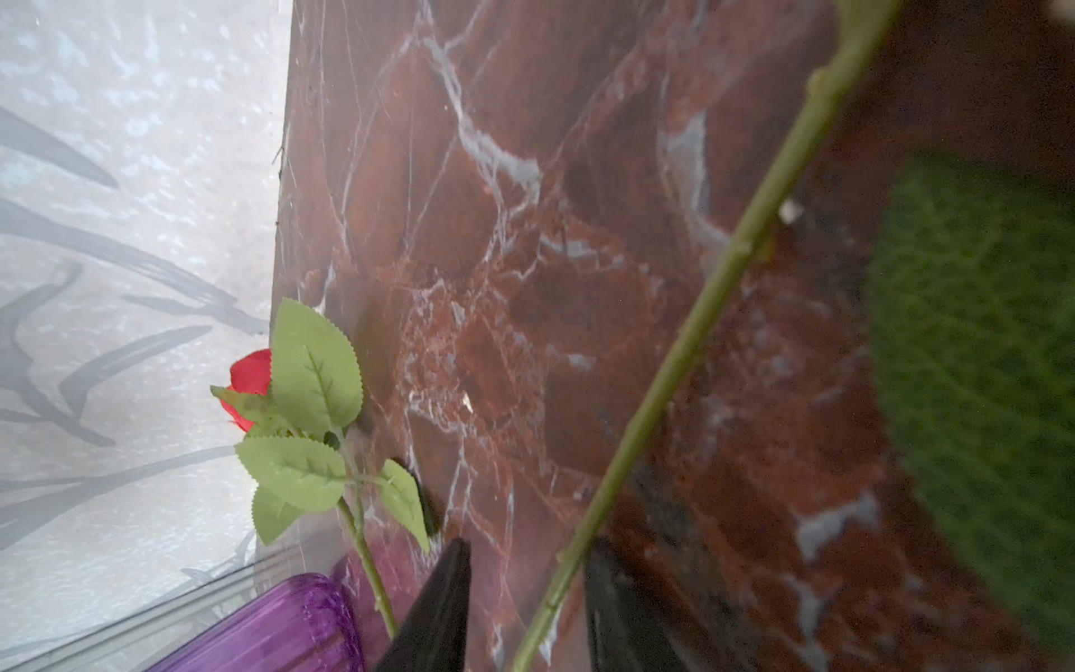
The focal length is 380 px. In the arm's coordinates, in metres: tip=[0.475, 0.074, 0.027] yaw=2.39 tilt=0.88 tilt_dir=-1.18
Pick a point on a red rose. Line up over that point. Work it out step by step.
Red rose: pixel (252, 369)
Going straight down, the gripper lands at: (561, 527)
Gap right in the image: about -0.252 m
Gap up in the image: about 0.009 m
Image right, in the arm's axes = (cos(yaw), sin(yaw)) = (cos(2.39), sin(2.39)) = (-0.731, 0.683)
Image up, in the arm's axes = (-sin(yaw), cos(yaw)) = (-0.683, -0.731)
Move = gap right * image right + gap up * image up = -0.252 * (-0.731, 0.683) + 0.009 * (-0.683, -0.731) = (0.178, -0.179) m
Goal = tip + move = (0.475, 0.074) + (0.178, -0.179) = (0.653, -0.105) m
Distance to move = sqrt(0.178^2 + (-0.179)^2) = 0.252 m
Lined up to begin with (within 0.02 m)? 0.252 >= 0.02, so no
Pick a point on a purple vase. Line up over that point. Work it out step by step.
Purple vase: pixel (293, 631)
Going straight down, the gripper lands at: (561, 527)
Gap right in the image: about -0.189 m
Gap up in the image: about -0.139 m
Image right, in the arm's axes = (cos(yaw), sin(yaw)) = (cos(2.39), sin(2.39)) = (-0.731, 0.683)
Image up, in the arm's axes = (-sin(yaw), cos(yaw)) = (-0.683, -0.731)
Move = gap right * image right + gap up * image up = -0.189 * (-0.731, 0.683) + (-0.139) * (-0.683, -0.731) = (0.233, -0.027) m
Goal = tip + move = (0.475, 0.074) + (0.233, -0.027) = (0.708, 0.047) m
Distance to move = sqrt(0.233^2 + (-0.027)^2) = 0.235 m
Lined up to begin with (within 0.02 m)? 0.235 >= 0.02, so no
